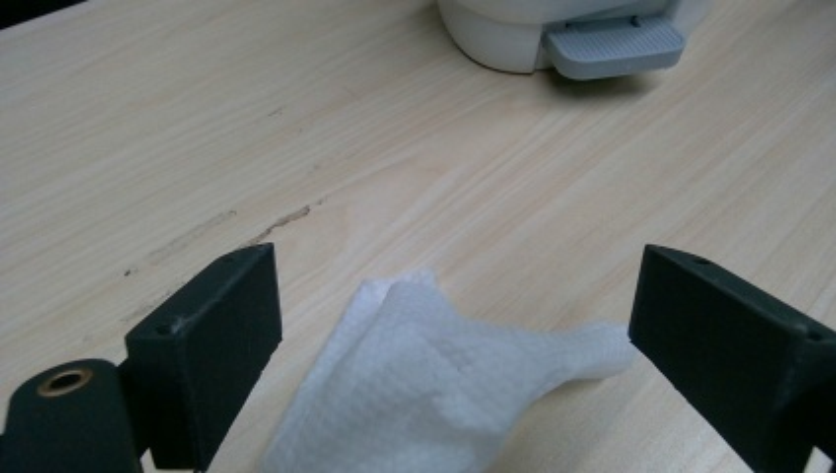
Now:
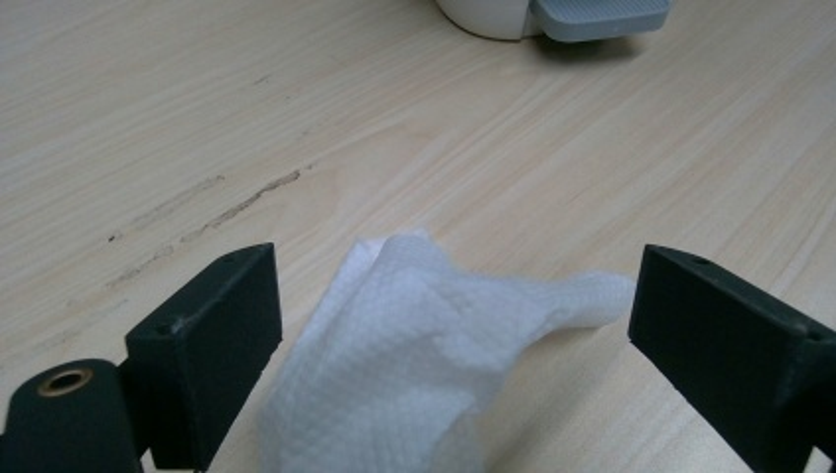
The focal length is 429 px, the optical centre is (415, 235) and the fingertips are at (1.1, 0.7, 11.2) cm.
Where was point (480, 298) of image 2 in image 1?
[480, 356]
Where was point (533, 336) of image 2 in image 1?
[533, 395]
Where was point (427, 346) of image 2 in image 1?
[426, 405]
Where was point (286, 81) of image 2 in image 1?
[300, 113]
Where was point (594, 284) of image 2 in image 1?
[599, 338]
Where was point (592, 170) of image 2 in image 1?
[602, 209]
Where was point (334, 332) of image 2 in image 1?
[335, 387]
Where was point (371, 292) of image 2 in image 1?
[372, 347]
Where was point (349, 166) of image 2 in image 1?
[359, 202]
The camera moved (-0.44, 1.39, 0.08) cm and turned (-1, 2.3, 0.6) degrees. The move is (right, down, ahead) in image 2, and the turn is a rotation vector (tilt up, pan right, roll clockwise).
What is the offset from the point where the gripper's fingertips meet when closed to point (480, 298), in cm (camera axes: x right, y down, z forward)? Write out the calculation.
In image 1: (480, 356)
Lens distortion: small
Without the rotation = (480, 356) rotated by (1, -2.3, -0.6) degrees = (463, 347)
Shift in y = 347 − 298 = 49 px
Pixels from centre = 347 − 235 = 112 px
Depth = (focal length × move down − pixels from centre × move ahead) / shift = (429 × 1.39 − 112 × 0.08) / 49 = (596.31 − 8.96) / 49 = 587.35 / 49 = 12.0 cm
Right of the camera = (x − centre x) × depth / focal length = (480 − 415) × 12.0 / 429 = 1.8 cm
Down from the camera = (y − centre y) × depth / focal length = (298 − 235) × 12.0 / 429 = 1.8 cm
From the fingertips = (right, down, depth) − fingertips = (1.8, 1.8, 12.0) − (1.1, 0.7, 11.2) = (0.7, 1.1, 0.8) cm
If I closed now, would that point be between the fingertips? maybe
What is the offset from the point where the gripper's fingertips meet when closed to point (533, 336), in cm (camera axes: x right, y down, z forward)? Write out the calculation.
In image 1: (533, 395)
Lens distortion: small
Without the rotation = (533, 395) rotated by (1, -2.3, -0.6) degrees = (516, 384)
Shift in y = 384 − 336 = 48 px
Pixels from centre = 384 − 235 = 149 px
Depth = (focal length × move down − pixels from centre × move ahead) / shift = (429 × 1.39 − 149 × 0.08) / 48 = (596.31 − 11.92) / 48 = 584.39 / 48 = 12.2 cm
Right of the camera = (x − centre x) × depth / focal length = (533 − 415) × 12.2 / 429 = 3.4 cm
Down from the camera = (y − centre y) × depth / focal length = (336 − 235) × 12.2 / 429 = 2.9 cm
From the fingertips = (right, down, depth) − fingertips = (3.4, 2.9, 12.2) − (1.1, 0.7, 11.2) = (2.3, 2.2, 1.0) cm
If I closed now, would that point be between the fingertips? no
